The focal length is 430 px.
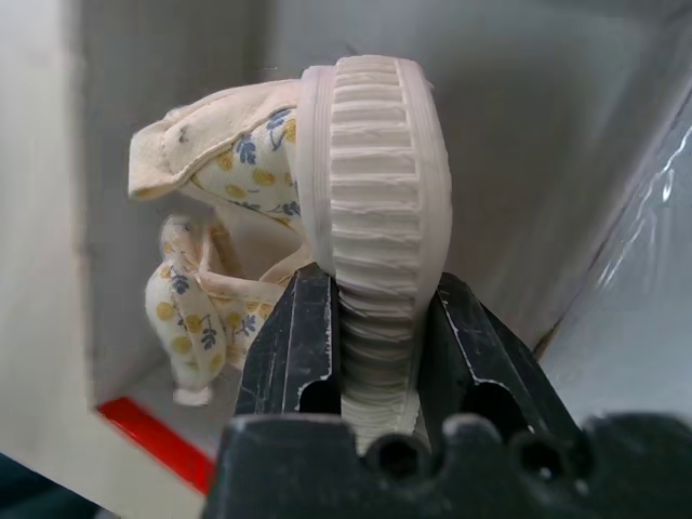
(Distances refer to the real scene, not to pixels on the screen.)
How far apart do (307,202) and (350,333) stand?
2.5 cm

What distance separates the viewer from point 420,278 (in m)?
0.071

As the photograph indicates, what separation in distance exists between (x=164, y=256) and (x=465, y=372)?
11.5cm

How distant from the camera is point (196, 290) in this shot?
0.134 m

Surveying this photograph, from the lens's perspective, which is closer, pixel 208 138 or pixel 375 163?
pixel 375 163

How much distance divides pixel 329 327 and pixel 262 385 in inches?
0.52

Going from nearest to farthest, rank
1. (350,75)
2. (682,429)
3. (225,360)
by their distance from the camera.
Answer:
(682,429) → (350,75) → (225,360)

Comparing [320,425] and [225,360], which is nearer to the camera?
[320,425]

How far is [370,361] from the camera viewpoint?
0.078 meters

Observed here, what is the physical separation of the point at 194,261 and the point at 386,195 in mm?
91

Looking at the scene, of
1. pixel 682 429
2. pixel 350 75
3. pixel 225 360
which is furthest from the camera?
pixel 225 360

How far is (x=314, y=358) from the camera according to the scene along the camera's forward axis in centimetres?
6.2

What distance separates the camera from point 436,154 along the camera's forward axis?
71 millimetres

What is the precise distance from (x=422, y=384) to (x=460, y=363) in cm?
1.7

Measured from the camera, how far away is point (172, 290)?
0.433 ft

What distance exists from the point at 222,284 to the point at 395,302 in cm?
7.5

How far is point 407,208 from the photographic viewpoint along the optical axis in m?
0.069

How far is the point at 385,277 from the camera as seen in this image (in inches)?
2.80

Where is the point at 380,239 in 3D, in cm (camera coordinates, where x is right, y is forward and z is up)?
(0.6, 7.0, 0.3)

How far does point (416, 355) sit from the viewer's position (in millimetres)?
78

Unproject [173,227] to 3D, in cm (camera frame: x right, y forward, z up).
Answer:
(-6.0, 14.8, 1.0)

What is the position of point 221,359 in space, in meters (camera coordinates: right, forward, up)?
(-0.043, 0.149, -0.037)

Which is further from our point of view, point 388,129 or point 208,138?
point 208,138
